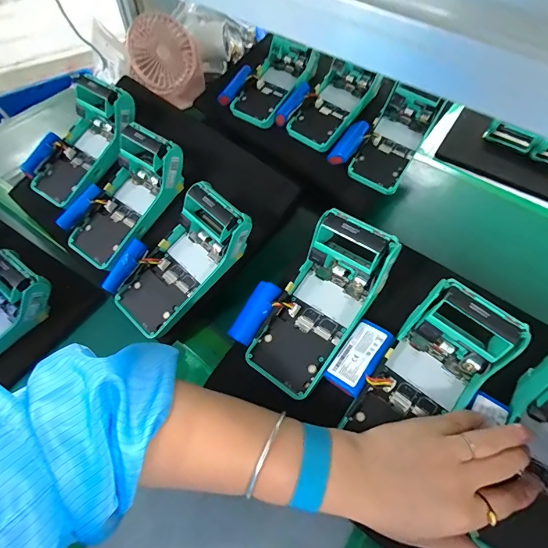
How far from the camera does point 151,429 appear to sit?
22.0 cm

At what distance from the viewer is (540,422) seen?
0.30 meters

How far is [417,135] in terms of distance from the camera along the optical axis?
514mm

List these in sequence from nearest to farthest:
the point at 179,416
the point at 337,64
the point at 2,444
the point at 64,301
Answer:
the point at 2,444
the point at 179,416
the point at 64,301
the point at 337,64

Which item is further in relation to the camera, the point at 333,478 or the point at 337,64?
the point at 337,64

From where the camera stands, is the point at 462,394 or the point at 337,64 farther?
the point at 337,64

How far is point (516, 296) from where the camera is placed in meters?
0.56

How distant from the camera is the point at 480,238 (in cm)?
57.2

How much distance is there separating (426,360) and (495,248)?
0.35 meters

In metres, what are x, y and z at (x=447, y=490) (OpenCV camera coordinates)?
(0.123, 0.153, 0.250)

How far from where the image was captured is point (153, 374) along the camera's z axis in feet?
0.83

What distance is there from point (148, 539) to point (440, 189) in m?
0.59

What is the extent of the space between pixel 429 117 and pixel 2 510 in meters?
0.59

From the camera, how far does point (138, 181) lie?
0.45m

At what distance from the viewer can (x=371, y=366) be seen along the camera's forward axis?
30.9 cm

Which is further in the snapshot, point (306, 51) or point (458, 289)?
point (306, 51)

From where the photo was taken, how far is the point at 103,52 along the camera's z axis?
0.53 m

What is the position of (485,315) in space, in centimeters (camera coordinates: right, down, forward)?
(16.8, 3.3, 27.9)

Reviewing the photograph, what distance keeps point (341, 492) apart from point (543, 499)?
17.4 cm

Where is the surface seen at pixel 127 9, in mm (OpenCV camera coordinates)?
(-308, -557, 740)

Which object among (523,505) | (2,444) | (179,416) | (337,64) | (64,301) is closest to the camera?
(2,444)

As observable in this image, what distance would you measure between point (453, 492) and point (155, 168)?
0.41m

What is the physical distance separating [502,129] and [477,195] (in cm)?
14.5
